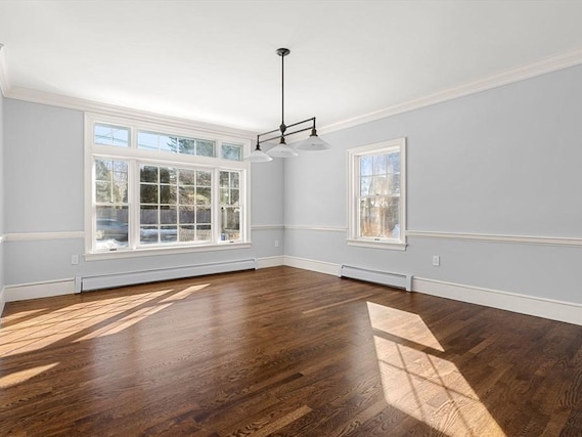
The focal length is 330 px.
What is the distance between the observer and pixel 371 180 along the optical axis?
5.36 meters

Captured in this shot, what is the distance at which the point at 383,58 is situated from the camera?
3381mm

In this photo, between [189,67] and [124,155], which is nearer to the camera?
[189,67]

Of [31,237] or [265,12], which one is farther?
[31,237]

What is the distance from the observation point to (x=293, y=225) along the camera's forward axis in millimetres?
6679

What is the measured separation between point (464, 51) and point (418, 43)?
0.54 metres

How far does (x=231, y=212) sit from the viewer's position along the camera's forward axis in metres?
6.23

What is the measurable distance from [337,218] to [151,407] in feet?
14.4

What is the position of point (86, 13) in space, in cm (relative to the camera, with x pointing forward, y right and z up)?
(257, -161, 161)

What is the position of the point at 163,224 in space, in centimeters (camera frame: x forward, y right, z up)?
(535, -209, -10)

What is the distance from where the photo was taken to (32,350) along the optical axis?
2.63m

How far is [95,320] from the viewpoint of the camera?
335cm

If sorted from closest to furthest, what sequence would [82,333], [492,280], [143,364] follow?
[143,364]
[82,333]
[492,280]

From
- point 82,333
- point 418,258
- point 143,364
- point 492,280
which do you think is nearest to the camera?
point 143,364

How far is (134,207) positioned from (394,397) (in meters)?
4.43

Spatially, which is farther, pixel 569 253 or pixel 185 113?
pixel 185 113

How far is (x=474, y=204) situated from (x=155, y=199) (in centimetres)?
456

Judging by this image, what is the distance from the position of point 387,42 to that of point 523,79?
174 cm

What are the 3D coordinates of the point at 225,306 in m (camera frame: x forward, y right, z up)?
(3.92, -0.78, -1.05)

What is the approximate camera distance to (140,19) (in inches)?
105

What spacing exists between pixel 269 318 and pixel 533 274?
2879 millimetres

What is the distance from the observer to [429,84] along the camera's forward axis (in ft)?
13.3

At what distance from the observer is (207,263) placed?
5.77 meters
